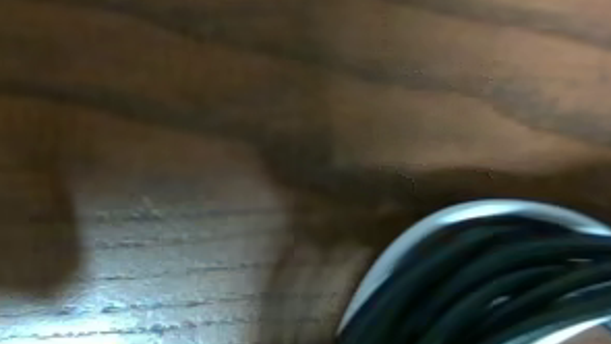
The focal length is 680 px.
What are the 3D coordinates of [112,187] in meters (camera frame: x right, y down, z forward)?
(-0.031, 0.003, 0.106)

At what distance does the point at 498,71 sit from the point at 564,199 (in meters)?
0.031

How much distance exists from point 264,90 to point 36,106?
0.036 m

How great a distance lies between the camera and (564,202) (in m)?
0.138

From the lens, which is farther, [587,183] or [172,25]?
[587,183]

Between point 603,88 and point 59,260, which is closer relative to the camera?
point 59,260

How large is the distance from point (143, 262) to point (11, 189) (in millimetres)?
25

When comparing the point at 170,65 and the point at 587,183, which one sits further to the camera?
the point at 587,183

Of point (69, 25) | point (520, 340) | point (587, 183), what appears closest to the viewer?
point (69, 25)

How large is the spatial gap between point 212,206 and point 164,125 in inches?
0.64

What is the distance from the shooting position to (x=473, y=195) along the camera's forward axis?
130mm

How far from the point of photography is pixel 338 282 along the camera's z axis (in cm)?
12.5

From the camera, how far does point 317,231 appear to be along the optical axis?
121 millimetres

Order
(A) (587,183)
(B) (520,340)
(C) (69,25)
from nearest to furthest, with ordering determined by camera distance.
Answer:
(C) (69,25) → (B) (520,340) → (A) (587,183)

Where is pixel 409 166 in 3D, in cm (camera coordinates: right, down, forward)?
(1.8, -0.1, 12.4)

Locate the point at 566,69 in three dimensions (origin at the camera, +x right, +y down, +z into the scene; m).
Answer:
(0.048, -0.019, 0.130)

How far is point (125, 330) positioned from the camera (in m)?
0.113

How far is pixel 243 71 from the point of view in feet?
0.356

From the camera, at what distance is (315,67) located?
11.3cm

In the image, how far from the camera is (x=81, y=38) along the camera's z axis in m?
0.099

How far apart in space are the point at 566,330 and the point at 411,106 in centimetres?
4.7

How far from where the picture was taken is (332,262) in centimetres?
12.3
